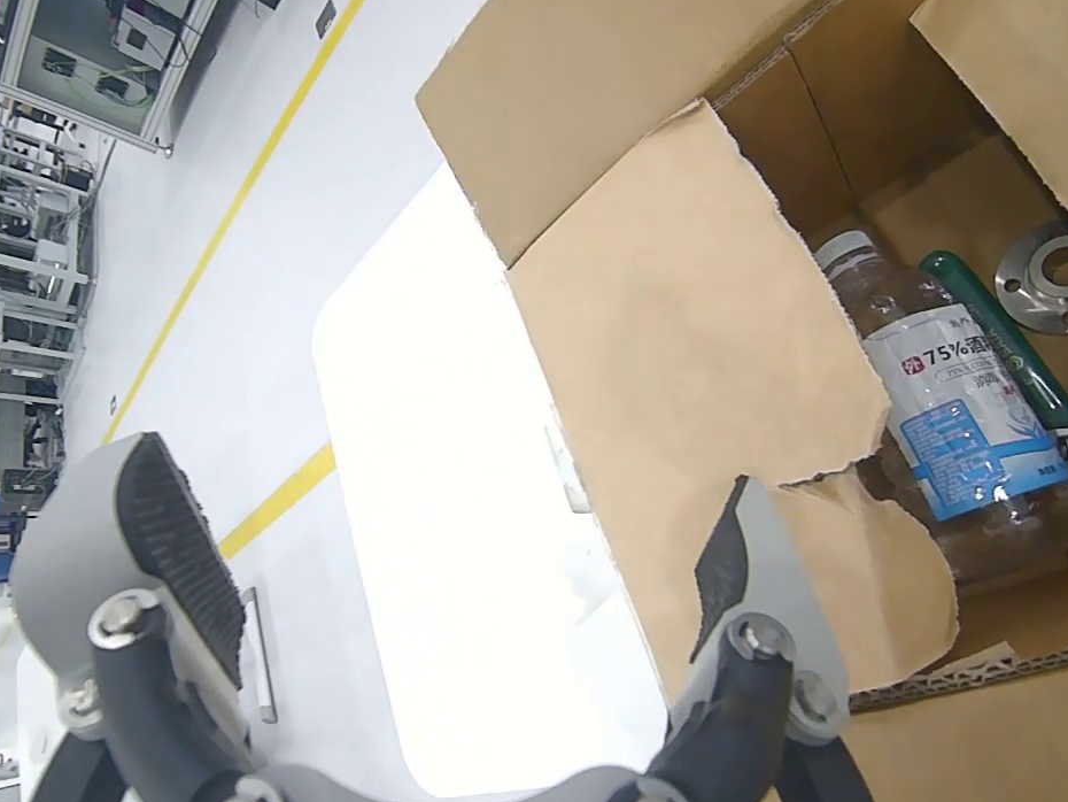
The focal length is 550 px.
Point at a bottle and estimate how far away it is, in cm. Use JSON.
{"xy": [965, 454], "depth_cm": 22.9}
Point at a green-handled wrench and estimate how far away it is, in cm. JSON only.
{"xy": [939, 264], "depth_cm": 28.1}
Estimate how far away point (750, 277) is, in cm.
20.7
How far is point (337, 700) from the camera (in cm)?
167.5
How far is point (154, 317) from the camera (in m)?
3.140
